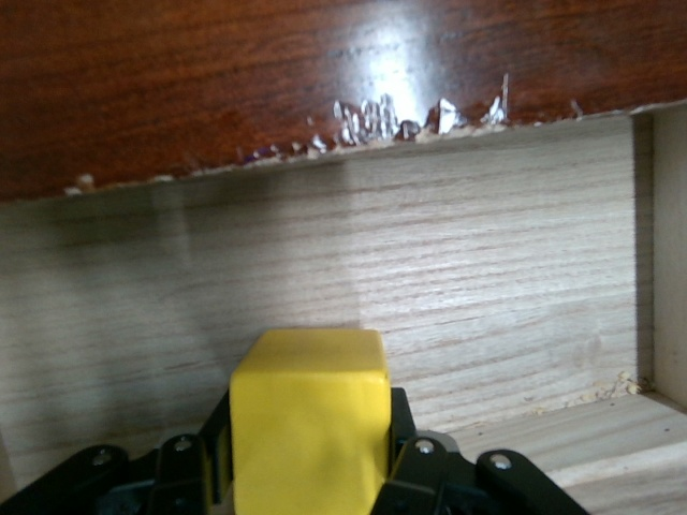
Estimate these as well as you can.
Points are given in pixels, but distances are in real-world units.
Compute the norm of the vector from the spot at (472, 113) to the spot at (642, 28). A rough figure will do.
roughly 4 centimeters

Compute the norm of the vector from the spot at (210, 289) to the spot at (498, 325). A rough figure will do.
roughly 13 centimeters

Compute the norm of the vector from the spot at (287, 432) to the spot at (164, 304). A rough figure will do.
roughly 8 centimeters

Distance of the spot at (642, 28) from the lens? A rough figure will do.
9 centimeters from the camera.

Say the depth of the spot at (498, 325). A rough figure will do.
Looks like 19 centimeters.

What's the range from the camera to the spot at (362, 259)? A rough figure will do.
Close to 18 centimeters.

